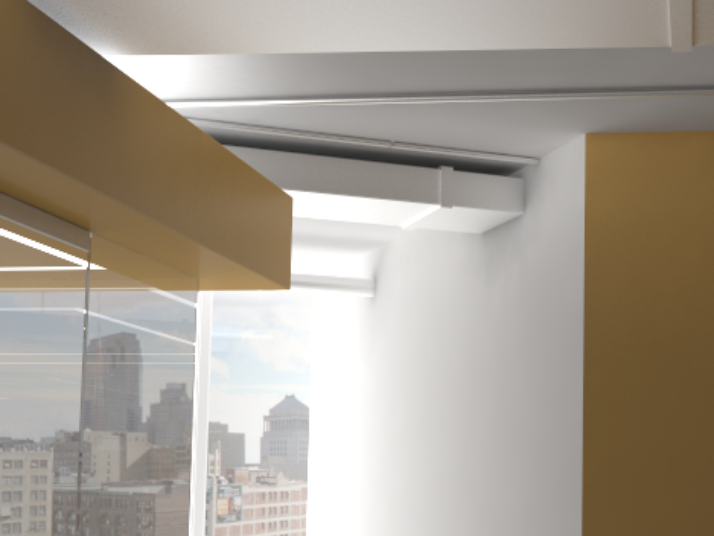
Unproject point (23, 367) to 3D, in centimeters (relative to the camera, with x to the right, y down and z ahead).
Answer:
(-173, 53, 730)

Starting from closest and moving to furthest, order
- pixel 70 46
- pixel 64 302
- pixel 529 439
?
pixel 70 46 < pixel 64 302 < pixel 529 439

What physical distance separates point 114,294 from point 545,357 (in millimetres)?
3640

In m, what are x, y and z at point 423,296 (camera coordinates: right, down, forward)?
(0.67, 0.28, 13.51)

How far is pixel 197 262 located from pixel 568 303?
287 cm

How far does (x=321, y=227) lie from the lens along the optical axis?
557 inches

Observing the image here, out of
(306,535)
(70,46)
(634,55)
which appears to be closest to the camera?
(70,46)

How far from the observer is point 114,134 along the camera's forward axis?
725 cm

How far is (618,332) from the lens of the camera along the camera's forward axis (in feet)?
32.2

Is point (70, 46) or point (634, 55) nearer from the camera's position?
point (70, 46)

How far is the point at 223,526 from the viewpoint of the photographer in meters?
17.0

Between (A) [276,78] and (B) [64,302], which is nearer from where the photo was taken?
(B) [64,302]

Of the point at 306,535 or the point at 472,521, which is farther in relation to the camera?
the point at 306,535

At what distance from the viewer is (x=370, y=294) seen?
598 inches

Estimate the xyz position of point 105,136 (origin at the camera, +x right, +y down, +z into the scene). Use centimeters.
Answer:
(-126, -66, 714)

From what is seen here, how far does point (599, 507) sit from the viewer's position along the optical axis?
9625 millimetres

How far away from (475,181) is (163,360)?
3249 mm

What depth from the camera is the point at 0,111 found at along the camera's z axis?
241 inches

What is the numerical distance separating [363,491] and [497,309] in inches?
168

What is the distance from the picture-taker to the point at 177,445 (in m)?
9.30

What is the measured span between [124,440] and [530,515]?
3.59 m

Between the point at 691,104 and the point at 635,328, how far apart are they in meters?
1.68

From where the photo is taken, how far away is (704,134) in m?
9.89
